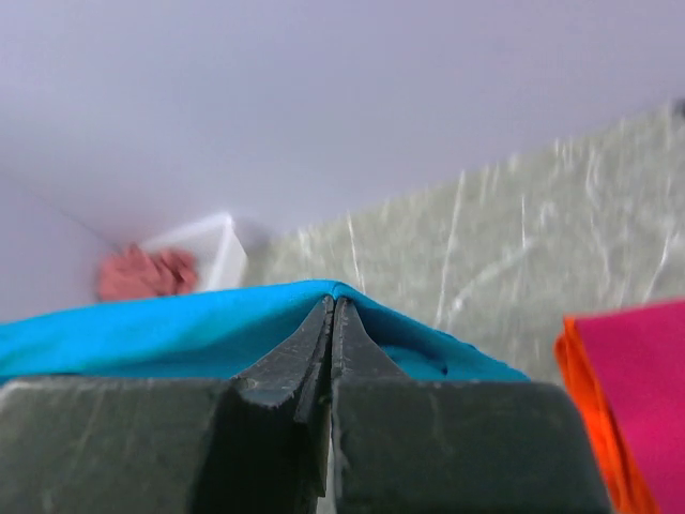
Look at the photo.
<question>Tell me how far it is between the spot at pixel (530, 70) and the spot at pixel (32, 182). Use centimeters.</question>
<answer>97.4 cm</answer>
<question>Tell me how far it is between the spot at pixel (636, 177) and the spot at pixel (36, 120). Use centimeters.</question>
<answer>99.3 cm</answer>
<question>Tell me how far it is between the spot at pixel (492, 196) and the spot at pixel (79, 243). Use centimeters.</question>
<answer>90.3 cm</answer>
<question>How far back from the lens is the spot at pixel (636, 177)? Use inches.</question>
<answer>23.6 in</answer>
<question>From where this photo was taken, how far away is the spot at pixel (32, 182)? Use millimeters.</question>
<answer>871 mm</answer>
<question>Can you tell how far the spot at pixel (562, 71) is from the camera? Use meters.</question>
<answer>0.619 m</answer>
